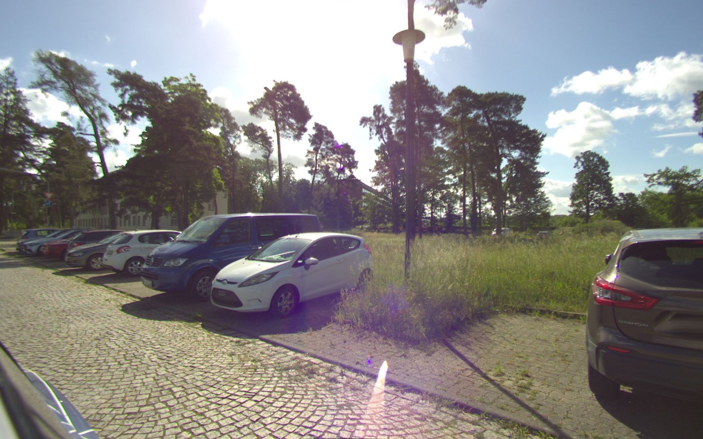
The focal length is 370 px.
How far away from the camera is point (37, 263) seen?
18.2 metres

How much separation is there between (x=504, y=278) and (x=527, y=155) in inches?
1738

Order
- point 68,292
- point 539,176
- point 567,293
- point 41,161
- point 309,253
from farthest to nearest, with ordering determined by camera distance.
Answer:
point 41,161 → point 539,176 → point 68,292 → point 309,253 → point 567,293

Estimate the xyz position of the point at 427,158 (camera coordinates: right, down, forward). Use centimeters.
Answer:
(967, -691, 4323)

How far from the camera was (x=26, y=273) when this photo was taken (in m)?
13.5

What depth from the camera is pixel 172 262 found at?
7.79 meters

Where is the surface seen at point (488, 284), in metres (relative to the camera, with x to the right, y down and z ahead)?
(3.01, 1.35, 7.71)

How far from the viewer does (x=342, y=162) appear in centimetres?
6647

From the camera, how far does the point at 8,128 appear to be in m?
54.8

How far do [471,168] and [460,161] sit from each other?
12.2 feet

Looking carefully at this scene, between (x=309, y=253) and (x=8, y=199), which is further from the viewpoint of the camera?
(x=8, y=199)

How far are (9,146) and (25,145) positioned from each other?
1719mm

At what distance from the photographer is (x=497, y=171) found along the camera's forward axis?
46669mm

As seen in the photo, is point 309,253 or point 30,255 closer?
point 309,253

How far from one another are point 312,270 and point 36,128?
69457mm

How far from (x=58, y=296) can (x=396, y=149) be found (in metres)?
44.4

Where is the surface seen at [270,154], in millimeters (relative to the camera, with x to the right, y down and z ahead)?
(-13012, -10723, 63050)

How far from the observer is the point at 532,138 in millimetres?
42949

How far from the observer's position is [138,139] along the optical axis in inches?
1457

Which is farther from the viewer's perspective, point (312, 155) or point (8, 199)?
point (312, 155)

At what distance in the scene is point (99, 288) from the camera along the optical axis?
1038cm

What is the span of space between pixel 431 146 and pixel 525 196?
14.2m

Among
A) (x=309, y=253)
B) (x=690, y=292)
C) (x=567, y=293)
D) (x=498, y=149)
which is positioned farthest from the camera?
(x=498, y=149)
